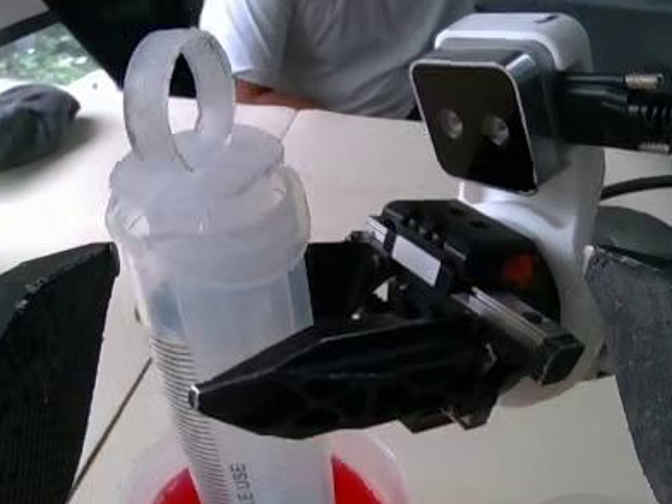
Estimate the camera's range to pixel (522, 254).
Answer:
Approx. 0.192 m
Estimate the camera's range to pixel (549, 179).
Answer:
Approx. 0.190 m
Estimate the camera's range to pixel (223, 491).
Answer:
Approx. 0.190 m
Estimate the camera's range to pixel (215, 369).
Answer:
Approx. 0.160 m
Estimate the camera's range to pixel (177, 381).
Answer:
Approx. 0.166 m
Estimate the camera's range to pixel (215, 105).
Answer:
Approx. 0.150 m
